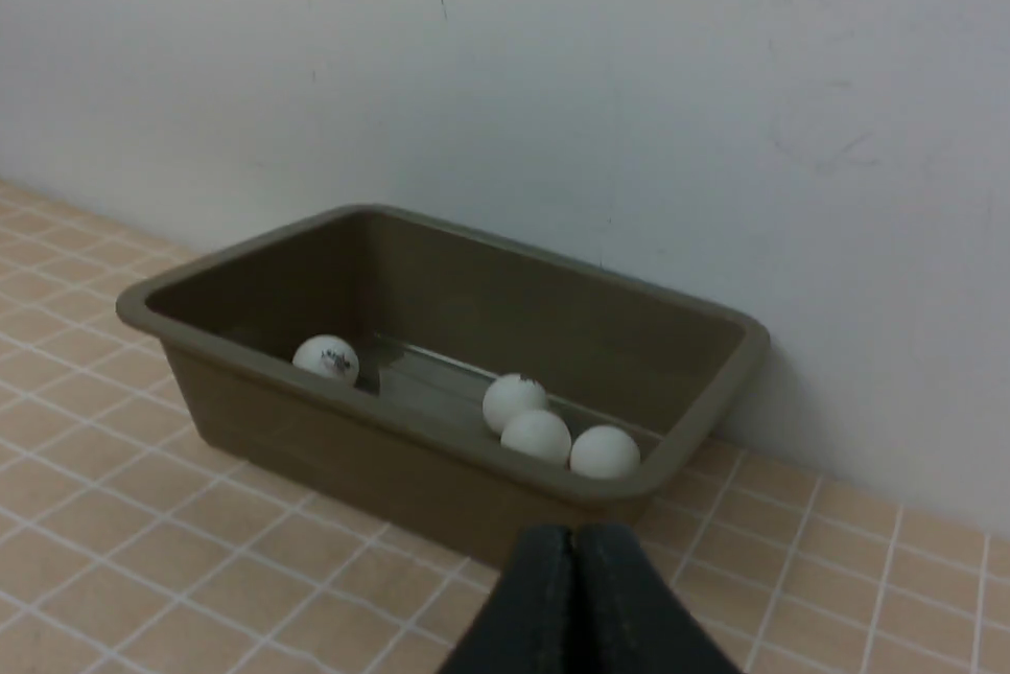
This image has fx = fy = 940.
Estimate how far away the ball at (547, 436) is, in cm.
54.3
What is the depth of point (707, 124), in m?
0.549
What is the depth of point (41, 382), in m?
0.582
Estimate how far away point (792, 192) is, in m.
0.540
